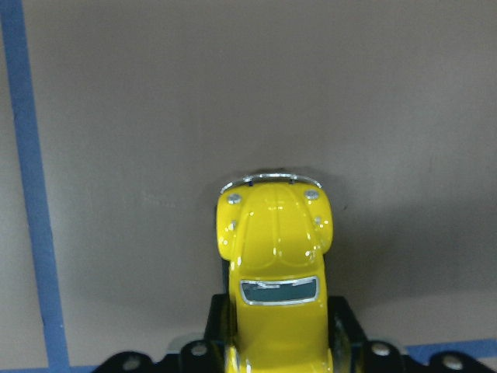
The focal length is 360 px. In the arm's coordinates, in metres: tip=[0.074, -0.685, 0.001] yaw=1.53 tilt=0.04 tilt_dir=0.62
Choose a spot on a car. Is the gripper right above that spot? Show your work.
Car: pixel (273, 217)
Spot straight below the gripper: (278, 316)
Error right in the image ≈ -0.002 m
Error up in the image ≈ 0.047 m
Image right, in the arm's axes = (cos(yaw), sin(yaw)) = (cos(1.53), sin(1.53)) = (0.041, 0.999)
Image up, in the arm's axes = (-sin(yaw), cos(yaw)) = (-0.999, 0.041)
Move = error right × image right + error up × image up = -0.002 × (0.041, 0.999) + 0.047 × (-0.999, 0.041) = (-0.047, 0.000) m
New position = tip + move = (0.074, -0.685) + (-0.047, 0.000) = (0.027, -0.685) m
Length of the move = √((-0.047)² + 0.000²) = 0.047 m
Lined up (within 0.02 m)? 0.047 ≥ 0.02, so no
